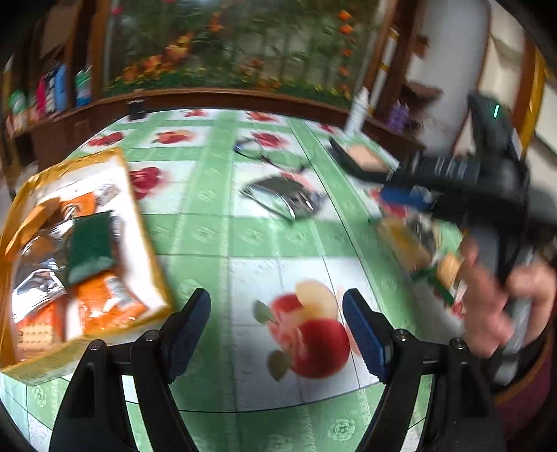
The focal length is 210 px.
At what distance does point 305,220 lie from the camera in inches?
10.27

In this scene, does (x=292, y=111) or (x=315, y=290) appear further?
(x=292, y=111)

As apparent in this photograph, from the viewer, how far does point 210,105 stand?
1.081 meters

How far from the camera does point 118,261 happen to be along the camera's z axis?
0.543ft

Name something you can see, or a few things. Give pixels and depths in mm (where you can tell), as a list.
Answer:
- yellow-rimmed tray (128, 232): 192 mm
- dark green packet (89, 247)
- green fruit-print tablecloth (244, 243): 217 mm

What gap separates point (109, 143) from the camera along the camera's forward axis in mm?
338

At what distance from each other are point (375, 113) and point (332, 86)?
1.484ft

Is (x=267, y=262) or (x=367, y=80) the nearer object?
(x=267, y=262)

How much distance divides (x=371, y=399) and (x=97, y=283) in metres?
0.240

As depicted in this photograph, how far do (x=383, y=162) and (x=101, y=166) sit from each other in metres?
0.565

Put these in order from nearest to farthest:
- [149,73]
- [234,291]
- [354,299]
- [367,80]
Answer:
1. [354,299]
2. [234,291]
3. [149,73]
4. [367,80]

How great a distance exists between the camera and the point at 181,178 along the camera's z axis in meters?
0.280

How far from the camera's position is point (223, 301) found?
0.549 ft

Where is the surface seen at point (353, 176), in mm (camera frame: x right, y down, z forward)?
(149, -112, 387)

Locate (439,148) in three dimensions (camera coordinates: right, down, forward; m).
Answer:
(1.246, -0.658, 1.188)

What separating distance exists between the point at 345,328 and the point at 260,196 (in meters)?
0.177

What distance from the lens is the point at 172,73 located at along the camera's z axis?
2.952 feet

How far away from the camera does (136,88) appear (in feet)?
2.876
